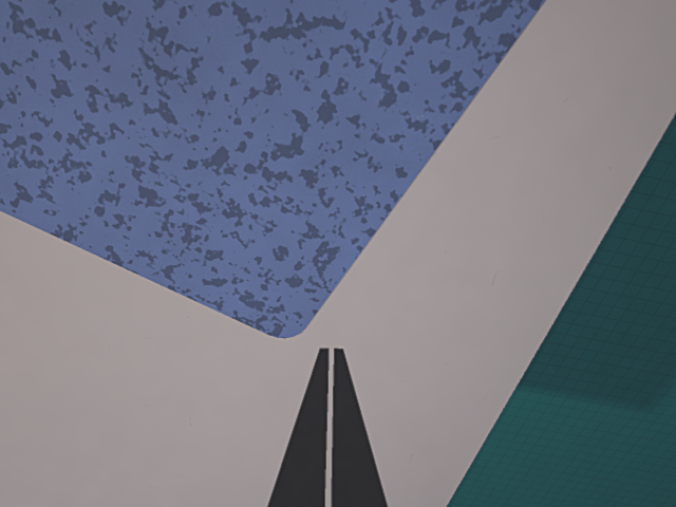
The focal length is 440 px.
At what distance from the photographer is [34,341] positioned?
0.899 ft

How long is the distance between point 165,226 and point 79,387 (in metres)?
0.147

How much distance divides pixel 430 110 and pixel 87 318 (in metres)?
0.227

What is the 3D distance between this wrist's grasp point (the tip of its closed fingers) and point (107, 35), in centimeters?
17.1

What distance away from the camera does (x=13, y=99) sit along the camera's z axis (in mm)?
198

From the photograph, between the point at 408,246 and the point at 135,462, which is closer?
the point at 408,246

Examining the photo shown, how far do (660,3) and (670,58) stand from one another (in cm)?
2.3

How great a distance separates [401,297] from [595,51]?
0.473 ft

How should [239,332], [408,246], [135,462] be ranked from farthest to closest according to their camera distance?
[135,462] → [239,332] → [408,246]

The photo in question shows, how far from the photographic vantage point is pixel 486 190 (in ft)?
0.698

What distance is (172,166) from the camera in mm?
212

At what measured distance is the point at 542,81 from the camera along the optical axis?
0.614ft

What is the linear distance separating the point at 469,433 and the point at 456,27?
0.829 feet

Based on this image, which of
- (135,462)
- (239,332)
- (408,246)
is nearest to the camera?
(408,246)

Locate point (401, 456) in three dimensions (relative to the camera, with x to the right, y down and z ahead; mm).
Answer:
(46, 147, 318)

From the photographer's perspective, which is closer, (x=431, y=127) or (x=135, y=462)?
(x=431, y=127)

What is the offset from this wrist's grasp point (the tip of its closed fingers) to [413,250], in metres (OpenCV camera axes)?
(0.041, -0.027, 0.129)

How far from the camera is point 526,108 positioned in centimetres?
19.3

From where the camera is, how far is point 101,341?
272 millimetres

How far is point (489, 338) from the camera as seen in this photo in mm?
260

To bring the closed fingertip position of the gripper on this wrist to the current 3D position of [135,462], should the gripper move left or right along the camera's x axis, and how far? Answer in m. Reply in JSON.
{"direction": "left", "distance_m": 0.152}

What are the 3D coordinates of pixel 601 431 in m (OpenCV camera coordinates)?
(0.880, 0.594, 1.469)

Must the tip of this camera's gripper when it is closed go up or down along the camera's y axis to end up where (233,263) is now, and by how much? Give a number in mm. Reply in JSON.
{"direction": "up", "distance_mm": 20}

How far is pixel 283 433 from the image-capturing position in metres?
0.310

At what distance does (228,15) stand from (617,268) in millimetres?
1249

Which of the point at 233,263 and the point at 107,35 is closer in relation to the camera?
the point at 107,35

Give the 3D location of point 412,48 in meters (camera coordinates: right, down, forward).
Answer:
(0.031, -0.085, 0.182)
